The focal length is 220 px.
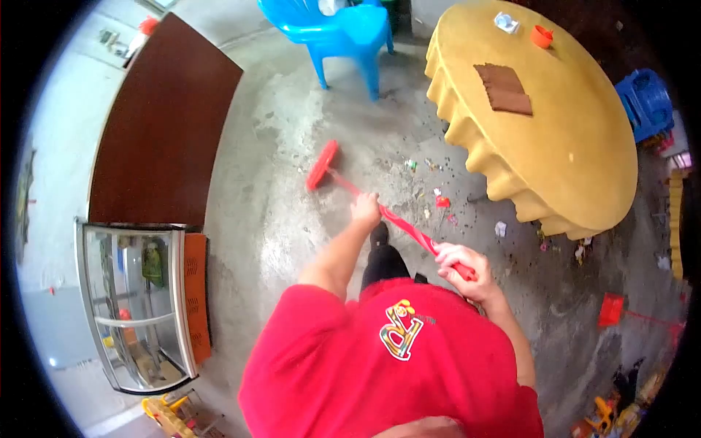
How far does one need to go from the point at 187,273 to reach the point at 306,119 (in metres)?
1.353

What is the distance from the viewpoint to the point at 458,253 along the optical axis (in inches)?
13.54

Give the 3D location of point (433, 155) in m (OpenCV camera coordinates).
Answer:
(0.459, -0.441, 1.226)

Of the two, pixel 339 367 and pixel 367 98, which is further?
pixel 367 98

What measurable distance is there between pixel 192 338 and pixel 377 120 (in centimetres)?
203.2

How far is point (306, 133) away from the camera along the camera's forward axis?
4.501ft

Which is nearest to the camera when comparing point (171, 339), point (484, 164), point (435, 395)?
point (435, 395)

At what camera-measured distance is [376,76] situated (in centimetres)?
121.2

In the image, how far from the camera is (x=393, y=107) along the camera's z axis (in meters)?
1.251

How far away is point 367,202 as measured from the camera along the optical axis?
2.017 ft

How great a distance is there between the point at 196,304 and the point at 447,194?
189.2 centimetres

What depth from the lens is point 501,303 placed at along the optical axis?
0.308 metres

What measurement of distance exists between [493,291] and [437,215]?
96.4 cm

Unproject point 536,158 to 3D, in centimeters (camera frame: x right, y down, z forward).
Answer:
(52.2, -20.5, 46.9)

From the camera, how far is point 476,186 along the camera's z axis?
115.0cm

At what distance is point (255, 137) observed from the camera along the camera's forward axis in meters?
1.412

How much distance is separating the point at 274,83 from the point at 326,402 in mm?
1839

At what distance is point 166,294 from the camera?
1.078 m

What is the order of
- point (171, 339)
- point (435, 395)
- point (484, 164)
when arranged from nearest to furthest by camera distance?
point (435, 395)
point (484, 164)
point (171, 339)

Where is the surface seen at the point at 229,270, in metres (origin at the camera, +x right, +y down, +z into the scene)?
(-0.959, 0.308, 1.479)

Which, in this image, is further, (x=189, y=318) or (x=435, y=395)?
(x=189, y=318)

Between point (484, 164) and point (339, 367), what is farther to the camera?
point (484, 164)

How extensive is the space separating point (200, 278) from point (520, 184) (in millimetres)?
1907
